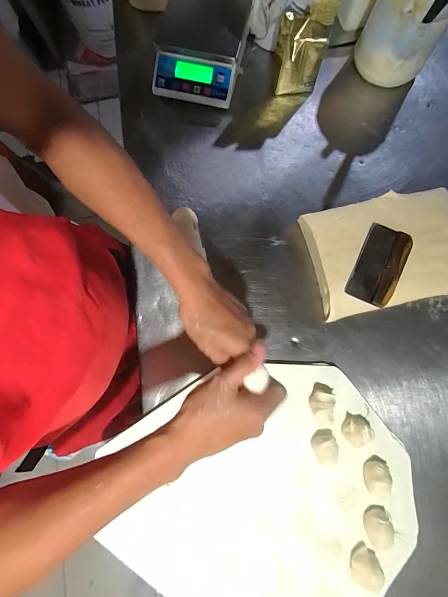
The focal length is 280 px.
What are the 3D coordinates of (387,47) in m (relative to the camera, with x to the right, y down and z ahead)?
(0.335, -0.514, 0.540)

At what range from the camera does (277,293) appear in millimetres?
564

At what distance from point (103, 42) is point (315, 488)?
2.099 meters

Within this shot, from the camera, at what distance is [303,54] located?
55.4 cm

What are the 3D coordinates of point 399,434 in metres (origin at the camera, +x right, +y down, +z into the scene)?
(0.304, 0.233, 0.511)

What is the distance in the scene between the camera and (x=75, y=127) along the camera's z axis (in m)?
0.281

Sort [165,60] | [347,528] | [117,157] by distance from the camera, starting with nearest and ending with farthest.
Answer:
[117,157] < [347,528] < [165,60]

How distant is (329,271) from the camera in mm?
528

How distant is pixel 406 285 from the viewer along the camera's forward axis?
519mm

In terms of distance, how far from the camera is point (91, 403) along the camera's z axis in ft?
1.278

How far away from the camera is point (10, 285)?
249 mm

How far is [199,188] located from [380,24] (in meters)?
0.520

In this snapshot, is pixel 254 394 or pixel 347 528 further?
pixel 347 528

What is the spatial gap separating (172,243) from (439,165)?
64.7 cm

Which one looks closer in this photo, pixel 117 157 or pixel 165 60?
pixel 117 157

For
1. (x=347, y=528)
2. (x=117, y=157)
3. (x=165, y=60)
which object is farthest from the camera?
(x=165, y=60)

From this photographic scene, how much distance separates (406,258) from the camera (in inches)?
20.35

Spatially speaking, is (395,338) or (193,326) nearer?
(193,326)

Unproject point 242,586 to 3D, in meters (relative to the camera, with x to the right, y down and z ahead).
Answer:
(0.030, 0.466, 0.502)

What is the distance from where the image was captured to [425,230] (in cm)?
51.6

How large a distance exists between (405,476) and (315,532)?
0.177m

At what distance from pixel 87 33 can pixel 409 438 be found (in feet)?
7.167

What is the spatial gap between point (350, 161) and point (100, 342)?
621 mm
